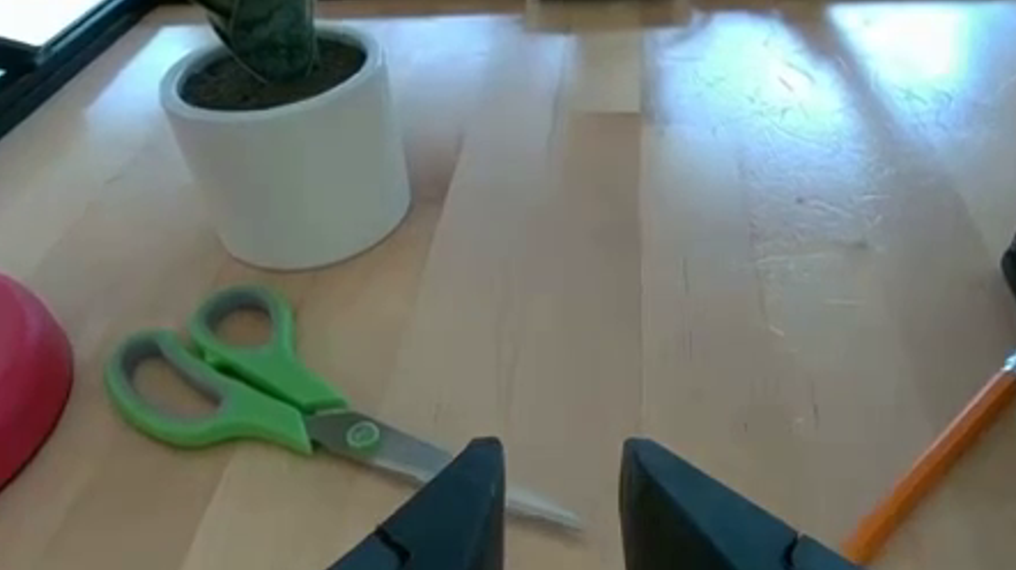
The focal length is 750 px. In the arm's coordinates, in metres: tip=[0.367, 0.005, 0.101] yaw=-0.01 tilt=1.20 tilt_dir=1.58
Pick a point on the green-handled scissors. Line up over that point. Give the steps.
Green-handled scissors: at (251, 387)
Going straight down, the gripper lands: below the image
Error right in the image: about -0.111 m
Error up in the image: about 0.132 m
Image right, in the arm's axes = (cos(yaw), sin(yaw)) = (cos(-0.01), sin(-0.01)) = (1.000, -0.010)
Image up, in the arm's axes = (-sin(yaw), cos(yaw)) = (0.010, 1.000)
Move = error right * image right + error up * image up = -0.111 * (1.000, -0.010) + 0.132 * (0.010, 1.000) = (-0.110, 0.133) m
Target = tip + move = (0.367, 0.005) + (-0.110, 0.133) = (0.257, 0.138) m
Length of the move = sqrt((-0.110)^2 + 0.133^2) = 0.173 m
Lined up already (within 0.02 m)? 0.173 >= 0.02, so no
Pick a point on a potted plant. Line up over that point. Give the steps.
Potted plant: at (295, 122)
Going straight down, the gripper lands: below the image
Error right in the image: about -0.090 m
Error up in the image: about 0.201 m
Image right, in the arm's axes = (cos(yaw), sin(yaw)) = (cos(-0.01), sin(-0.01)) = (1.000, -0.010)
Image up, in the arm's axes = (-sin(yaw), cos(yaw)) = (0.010, 1.000)
Move = error right * image right + error up * image up = -0.090 * (1.000, -0.010) + 0.201 * (0.010, 1.000) = (-0.088, 0.202) m
Target = tip + move = (0.367, 0.005) + (-0.088, 0.202) = (0.279, 0.207) m
Length of the move = sqrt((-0.088)^2 + 0.202^2) = 0.220 m
Lined up already (within 0.02 m)? 0.220 >= 0.02, so no
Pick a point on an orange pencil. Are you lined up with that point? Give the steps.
Orange pencil: at (943, 453)
Going straight down, the gripper lands: below the image
Error right in the image: about 0.124 m
Error up in the image: about 0.083 m
Image right, in the arm's axes = (cos(yaw), sin(yaw)) = (cos(-0.01), sin(-0.01)) = (1.000, -0.010)
Image up, in the arm's axes = (-sin(yaw), cos(yaw)) = (0.010, 1.000)
Move = error right * image right + error up * image up = 0.124 * (1.000, -0.010) + 0.083 * (0.010, 1.000) = (0.125, 0.082) m
Target = tip + move = (0.367, 0.005) + (0.125, 0.082) = (0.492, 0.087) m
Length of the move = sqrt(0.125^2 + 0.082^2) = 0.149 m
Lined up (within 0.02 m)? 0.149 >= 0.02, so no
